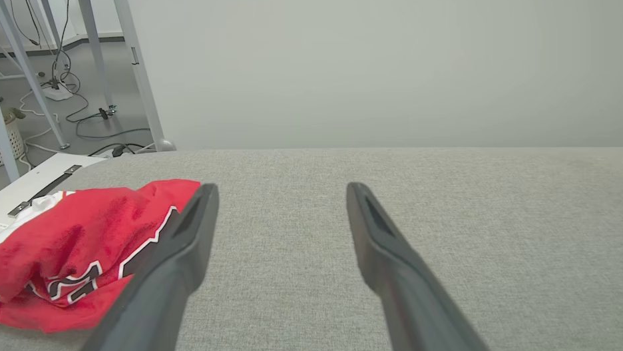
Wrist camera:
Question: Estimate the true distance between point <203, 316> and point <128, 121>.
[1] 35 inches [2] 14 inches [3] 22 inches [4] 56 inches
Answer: [4]

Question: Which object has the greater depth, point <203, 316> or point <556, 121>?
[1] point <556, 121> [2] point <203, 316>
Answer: [1]

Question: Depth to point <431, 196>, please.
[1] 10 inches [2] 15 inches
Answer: [2]

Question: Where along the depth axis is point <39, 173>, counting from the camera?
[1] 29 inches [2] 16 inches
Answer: [1]

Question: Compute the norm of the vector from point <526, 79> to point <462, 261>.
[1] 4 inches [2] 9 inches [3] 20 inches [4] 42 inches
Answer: [3]

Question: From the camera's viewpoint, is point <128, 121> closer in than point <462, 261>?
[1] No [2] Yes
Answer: [1]

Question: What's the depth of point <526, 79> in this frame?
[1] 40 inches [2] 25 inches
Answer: [2]

